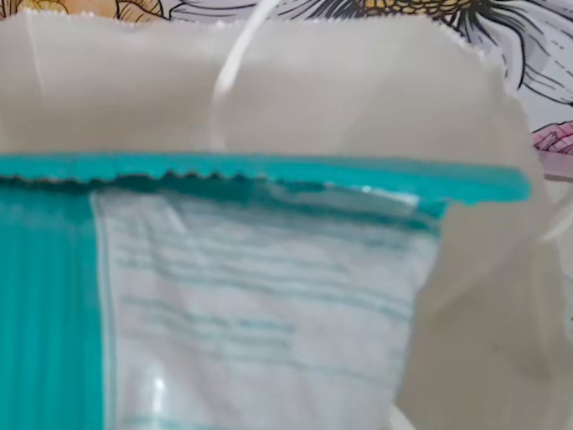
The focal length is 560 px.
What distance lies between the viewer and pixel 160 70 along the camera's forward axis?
0.570 feet

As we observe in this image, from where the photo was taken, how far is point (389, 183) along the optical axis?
7.3 cm

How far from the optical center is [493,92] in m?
0.180

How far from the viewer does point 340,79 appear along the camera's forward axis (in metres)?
0.187

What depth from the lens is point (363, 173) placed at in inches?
2.89

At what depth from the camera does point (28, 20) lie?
150 mm

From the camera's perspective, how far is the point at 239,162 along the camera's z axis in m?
0.070

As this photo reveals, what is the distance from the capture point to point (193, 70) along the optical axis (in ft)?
0.579

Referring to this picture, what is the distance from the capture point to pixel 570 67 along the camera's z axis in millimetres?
499
